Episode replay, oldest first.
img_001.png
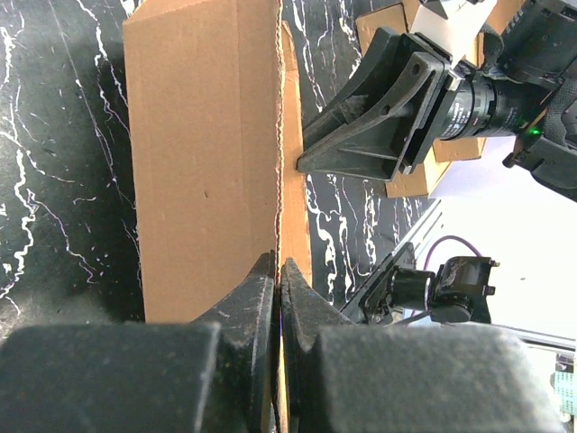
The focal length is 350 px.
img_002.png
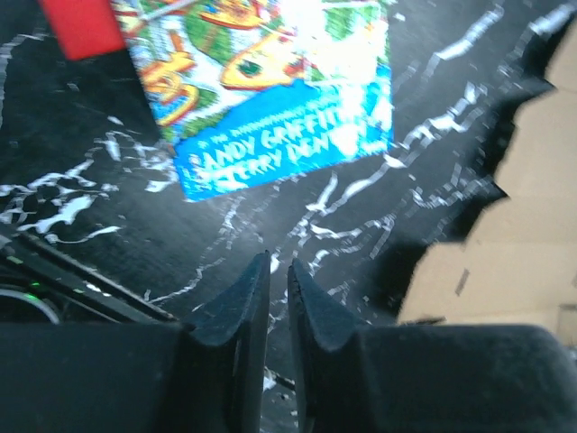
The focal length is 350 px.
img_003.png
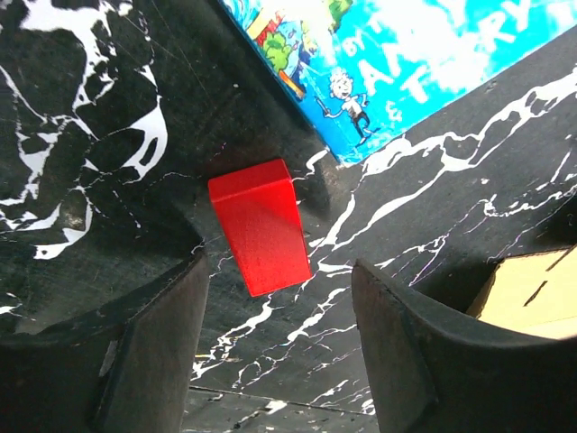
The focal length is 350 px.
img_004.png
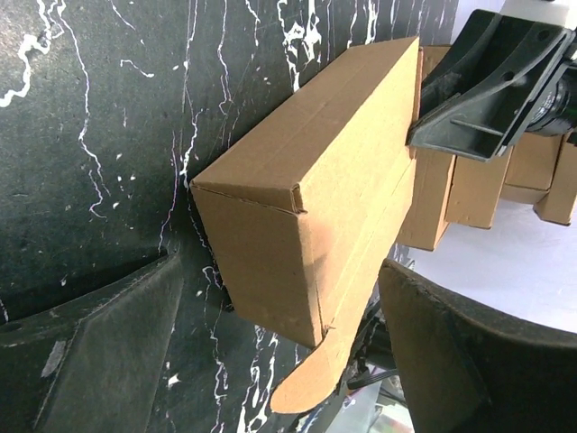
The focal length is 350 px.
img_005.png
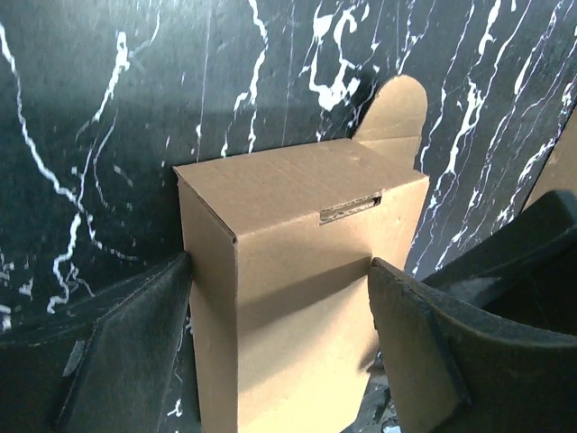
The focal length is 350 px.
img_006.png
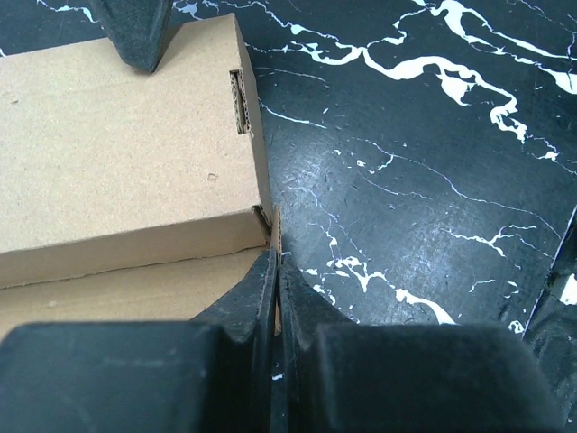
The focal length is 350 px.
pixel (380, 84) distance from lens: 0.196 m.
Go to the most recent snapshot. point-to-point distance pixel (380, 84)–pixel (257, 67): 0.071 m.
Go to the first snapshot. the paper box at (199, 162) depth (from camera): 0.177 m.
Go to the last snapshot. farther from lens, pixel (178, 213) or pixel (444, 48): Pixel (444, 48).
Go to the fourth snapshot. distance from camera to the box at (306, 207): 0.125 m.
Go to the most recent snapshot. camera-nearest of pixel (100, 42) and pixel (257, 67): Pixel (100, 42).
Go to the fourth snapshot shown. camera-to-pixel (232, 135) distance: 0.166 m.
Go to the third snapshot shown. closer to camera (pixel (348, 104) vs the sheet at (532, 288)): Pixel (348, 104).
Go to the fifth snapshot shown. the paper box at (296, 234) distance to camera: 0.114 m.
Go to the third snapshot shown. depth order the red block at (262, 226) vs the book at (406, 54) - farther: The red block.
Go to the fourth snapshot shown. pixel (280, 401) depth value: 0.169 m.
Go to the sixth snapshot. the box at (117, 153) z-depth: 0.140 m.
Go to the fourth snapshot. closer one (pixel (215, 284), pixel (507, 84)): Pixel (215, 284).
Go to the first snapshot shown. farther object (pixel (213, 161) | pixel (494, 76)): Pixel (494, 76).
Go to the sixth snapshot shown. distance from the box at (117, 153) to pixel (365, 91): 0.133 m.
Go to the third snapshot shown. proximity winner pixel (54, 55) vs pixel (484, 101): Pixel (54, 55).
